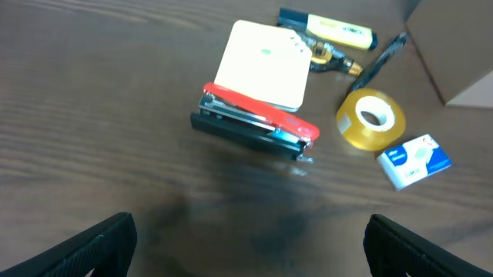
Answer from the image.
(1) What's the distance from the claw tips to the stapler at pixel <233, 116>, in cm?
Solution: 11.7
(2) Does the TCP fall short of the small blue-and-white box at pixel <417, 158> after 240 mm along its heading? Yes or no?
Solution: No
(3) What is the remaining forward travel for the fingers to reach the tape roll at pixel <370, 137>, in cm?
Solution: 11.7
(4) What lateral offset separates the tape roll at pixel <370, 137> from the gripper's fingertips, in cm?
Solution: right by 10.2
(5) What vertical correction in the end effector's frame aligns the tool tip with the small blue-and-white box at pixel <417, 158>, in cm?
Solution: down by 3.2
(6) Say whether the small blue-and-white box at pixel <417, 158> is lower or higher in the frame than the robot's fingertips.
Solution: Higher
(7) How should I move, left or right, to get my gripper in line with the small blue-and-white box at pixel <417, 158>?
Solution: right
